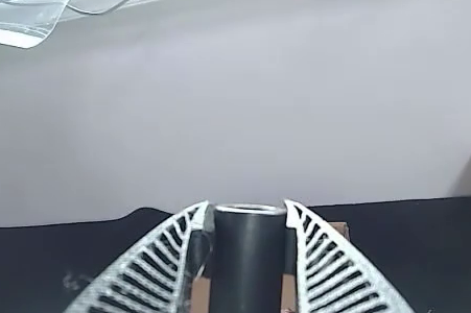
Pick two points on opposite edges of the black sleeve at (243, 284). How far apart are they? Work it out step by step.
Physical span ~ 1.9 cm
Endpoints: (210, 282), (281, 287)
Span in pixels = sqrt((281 - 210)**2 + (287 - 282)**2) = 71 px
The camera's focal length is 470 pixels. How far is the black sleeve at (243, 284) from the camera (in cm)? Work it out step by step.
Distance from the camera = focal length * physical span / span in pixels = 470 * 1.9 / 71 = 12.6 cm
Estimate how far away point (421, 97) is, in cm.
45.8
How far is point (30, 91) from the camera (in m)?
0.579
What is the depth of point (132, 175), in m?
0.591
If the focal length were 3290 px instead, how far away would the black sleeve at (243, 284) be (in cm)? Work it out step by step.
Distance from the camera = focal length * physical span / span in pixels = 3290 * 1.9 / 71 = 88.0 cm
